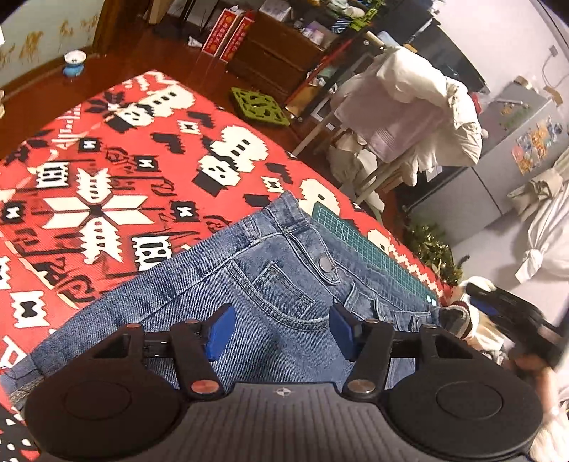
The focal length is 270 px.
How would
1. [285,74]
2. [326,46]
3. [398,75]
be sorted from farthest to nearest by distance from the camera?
[285,74]
[326,46]
[398,75]

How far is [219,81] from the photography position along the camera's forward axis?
4.419 ft

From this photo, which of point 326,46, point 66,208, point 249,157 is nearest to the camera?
point 66,208

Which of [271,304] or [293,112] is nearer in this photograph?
[271,304]

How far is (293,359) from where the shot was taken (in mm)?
208

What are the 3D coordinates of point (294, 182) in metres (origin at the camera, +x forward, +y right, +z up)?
(0.349, 0.015, 0.089)

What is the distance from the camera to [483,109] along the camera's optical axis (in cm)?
132.3

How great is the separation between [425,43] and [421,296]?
1812mm

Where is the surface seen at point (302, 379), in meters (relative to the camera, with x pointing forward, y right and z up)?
(0.202, 0.015, -0.109)

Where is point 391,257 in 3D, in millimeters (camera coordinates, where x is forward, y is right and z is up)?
(405, 174, -15)

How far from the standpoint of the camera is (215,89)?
127.6cm

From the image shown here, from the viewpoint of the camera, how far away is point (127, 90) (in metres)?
0.256

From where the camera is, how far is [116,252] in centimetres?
17.8

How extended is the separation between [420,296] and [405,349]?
358 mm

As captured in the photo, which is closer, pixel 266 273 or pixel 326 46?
pixel 266 273

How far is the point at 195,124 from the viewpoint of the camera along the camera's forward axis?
296mm

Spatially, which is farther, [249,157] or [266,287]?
[249,157]

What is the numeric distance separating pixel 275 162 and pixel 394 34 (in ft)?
4.579

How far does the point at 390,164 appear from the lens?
3.154ft

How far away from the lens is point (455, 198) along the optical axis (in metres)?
1.468

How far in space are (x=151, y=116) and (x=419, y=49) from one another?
6.102ft

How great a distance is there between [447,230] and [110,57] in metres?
2.489

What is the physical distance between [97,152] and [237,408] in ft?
0.865
